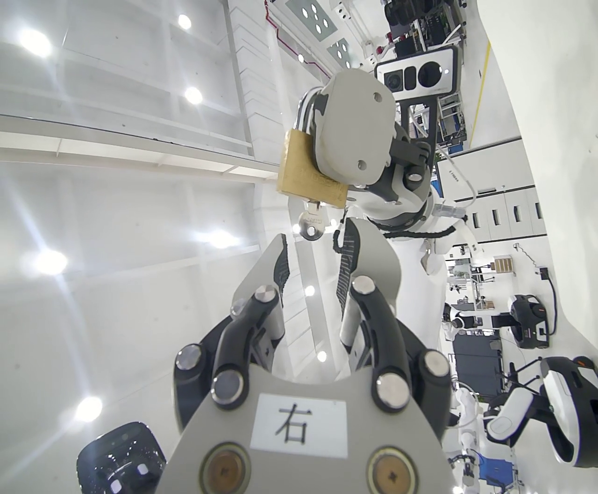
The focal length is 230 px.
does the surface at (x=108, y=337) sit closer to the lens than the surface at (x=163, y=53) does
yes
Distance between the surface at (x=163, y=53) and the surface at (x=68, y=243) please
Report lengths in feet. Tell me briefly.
Close to 13.5 feet.
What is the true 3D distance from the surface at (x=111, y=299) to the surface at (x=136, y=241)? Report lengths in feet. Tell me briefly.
Close to 3.4 feet.
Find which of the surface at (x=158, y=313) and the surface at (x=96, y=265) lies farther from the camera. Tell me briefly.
The surface at (x=158, y=313), by depth.
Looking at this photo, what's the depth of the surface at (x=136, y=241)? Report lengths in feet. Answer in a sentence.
The surface at (x=136, y=241) sits about 12.1 feet away.
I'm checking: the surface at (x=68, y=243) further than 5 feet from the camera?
yes
